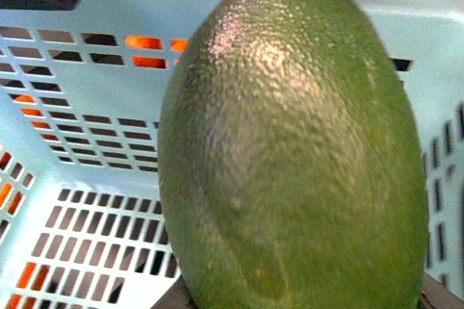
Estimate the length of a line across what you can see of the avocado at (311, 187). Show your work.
Actual size ≈ 5.2 cm
Edge pixels: (161, 196), (424, 181)
Size in pixels = √((424 − 161)² + (196 − 181)²) = 263 px
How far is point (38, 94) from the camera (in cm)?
28.1
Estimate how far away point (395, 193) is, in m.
0.067
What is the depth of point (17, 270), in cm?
33.4
